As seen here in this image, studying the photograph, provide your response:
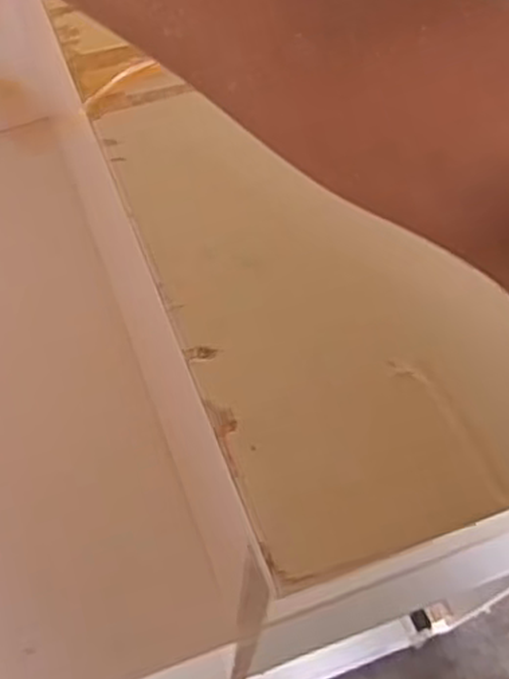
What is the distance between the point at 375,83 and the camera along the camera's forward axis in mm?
205

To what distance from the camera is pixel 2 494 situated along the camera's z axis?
57.9 cm

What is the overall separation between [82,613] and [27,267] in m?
0.276

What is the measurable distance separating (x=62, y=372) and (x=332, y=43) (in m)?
0.463

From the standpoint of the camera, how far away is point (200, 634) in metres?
0.552

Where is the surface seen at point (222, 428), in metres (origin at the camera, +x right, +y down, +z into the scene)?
(-0.014, 0.034, 0.312)

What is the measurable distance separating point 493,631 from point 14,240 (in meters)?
1.130

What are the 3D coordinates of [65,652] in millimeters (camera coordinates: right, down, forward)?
(-128, 206, 536)

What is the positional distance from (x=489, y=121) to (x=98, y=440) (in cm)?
46.4

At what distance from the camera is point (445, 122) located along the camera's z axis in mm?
203

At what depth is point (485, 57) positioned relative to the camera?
0.625ft

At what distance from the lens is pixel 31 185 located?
70.3cm

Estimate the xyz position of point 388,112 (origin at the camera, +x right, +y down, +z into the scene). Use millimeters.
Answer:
(36, -62, 208)

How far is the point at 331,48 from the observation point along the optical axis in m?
0.205

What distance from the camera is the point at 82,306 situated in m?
0.629

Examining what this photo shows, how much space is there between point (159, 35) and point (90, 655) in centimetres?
44.1

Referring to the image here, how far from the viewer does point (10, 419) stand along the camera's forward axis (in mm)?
601

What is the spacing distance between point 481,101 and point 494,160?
1.6 centimetres
